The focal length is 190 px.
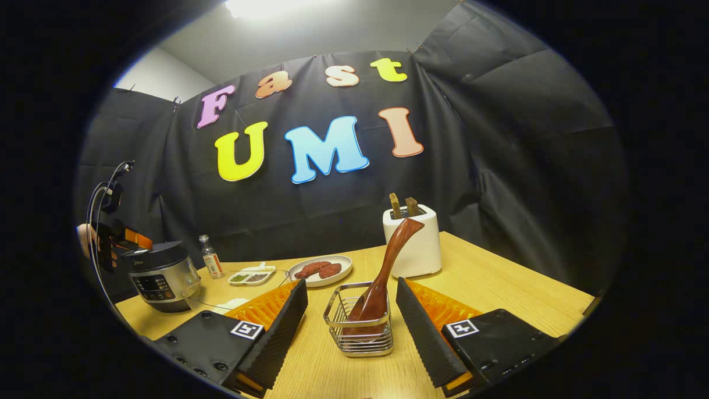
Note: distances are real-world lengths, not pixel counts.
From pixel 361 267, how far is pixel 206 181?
0.894 metres

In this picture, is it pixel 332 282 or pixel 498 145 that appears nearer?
pixel 332 282

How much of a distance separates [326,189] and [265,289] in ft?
1.667

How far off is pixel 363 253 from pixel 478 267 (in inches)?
15.86

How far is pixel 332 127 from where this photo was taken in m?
0.800

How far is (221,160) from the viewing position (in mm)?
751

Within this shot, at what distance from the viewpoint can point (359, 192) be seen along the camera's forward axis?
2.602ft

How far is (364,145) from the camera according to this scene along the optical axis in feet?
2.638

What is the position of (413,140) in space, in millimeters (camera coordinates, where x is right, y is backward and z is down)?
(280, -818, -321)

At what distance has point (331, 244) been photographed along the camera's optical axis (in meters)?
0.779

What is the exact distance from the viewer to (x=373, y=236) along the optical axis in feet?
2.587

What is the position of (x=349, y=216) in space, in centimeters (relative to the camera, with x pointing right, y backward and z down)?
(-2.2, -78.7, 8.3)

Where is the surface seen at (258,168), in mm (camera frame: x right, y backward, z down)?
(-440, -765, -165)

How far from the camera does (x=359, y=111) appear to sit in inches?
32.08

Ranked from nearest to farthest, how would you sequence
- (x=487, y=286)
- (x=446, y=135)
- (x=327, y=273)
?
(x=487, y=286)
(x=327, y=273)
(x=446, y=135)

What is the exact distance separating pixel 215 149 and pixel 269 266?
0.742 metres

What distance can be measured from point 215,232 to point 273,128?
66.2 centimetres

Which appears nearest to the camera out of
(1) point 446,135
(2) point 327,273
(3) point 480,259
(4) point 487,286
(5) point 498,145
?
(4) point 487,286

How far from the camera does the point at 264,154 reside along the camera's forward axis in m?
0.776

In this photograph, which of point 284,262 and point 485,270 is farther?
point 284,262

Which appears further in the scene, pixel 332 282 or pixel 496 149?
pixel 496 149

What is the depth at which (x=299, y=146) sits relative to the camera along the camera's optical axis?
78.6 cm

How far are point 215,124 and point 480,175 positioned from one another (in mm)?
1428
